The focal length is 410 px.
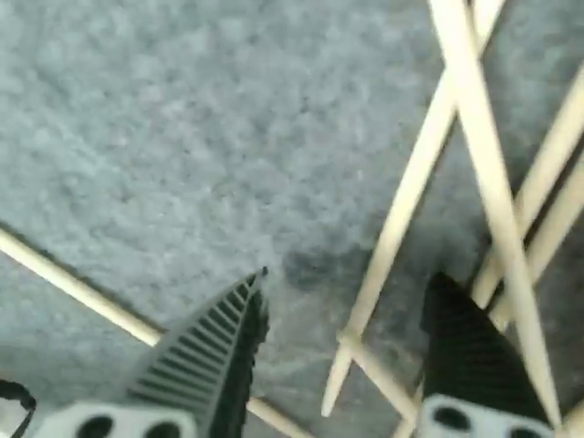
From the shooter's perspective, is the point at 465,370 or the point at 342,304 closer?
the point at 465,370

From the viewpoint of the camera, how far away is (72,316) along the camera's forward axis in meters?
0.16

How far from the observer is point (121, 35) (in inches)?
4.05

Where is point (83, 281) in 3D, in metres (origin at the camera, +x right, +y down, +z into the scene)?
(-0.075, 0.022, 0.150)

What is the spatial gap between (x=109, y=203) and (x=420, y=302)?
10.4 centimetres

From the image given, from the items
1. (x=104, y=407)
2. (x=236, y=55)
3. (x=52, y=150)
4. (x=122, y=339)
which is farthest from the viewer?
(x=122, y=339)

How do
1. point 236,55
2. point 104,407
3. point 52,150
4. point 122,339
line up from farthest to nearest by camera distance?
point 122,339 → point 52,150 → point 236,55 → point 104,407

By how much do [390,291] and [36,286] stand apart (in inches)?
5.10

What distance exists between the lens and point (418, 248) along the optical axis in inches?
4.79

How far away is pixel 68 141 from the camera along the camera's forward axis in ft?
0.40

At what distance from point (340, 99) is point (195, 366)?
71 millimetres

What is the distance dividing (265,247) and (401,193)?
0.149 ft

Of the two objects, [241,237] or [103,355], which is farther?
[103,355]

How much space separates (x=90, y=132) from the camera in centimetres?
11.8

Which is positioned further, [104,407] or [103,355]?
[103,355]

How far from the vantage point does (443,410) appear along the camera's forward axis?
0.07 m

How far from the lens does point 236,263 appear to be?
0.14 m

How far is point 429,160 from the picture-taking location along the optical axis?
0.10 metres

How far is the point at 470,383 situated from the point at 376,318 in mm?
59

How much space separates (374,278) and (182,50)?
82 mm

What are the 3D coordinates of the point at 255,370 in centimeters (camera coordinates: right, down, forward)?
(-1.4, 5.9, 16.1)

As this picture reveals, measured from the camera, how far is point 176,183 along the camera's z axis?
12.3cm

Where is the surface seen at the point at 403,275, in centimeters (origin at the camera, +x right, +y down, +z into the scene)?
(3.5, 1.7, 12.7)
